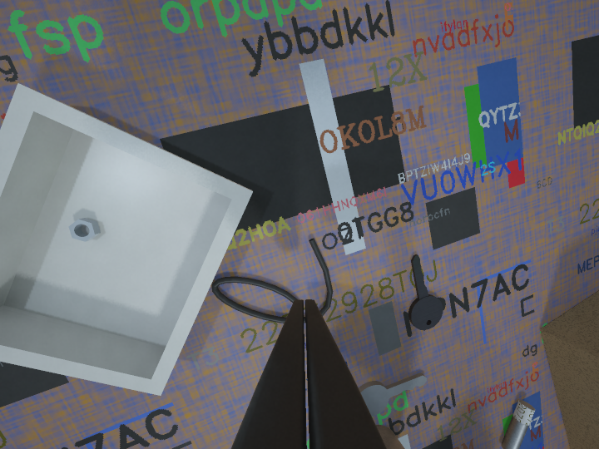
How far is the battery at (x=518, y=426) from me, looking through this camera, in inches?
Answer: approx. 8.0 in
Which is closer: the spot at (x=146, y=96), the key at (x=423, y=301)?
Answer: the spot at (x=146, y=96)
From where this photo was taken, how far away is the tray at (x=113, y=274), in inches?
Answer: approx. 5.0 in
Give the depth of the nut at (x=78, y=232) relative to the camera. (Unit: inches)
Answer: approx. 4.6 in
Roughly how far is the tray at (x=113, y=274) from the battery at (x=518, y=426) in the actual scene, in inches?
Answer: approx. 12.7 in
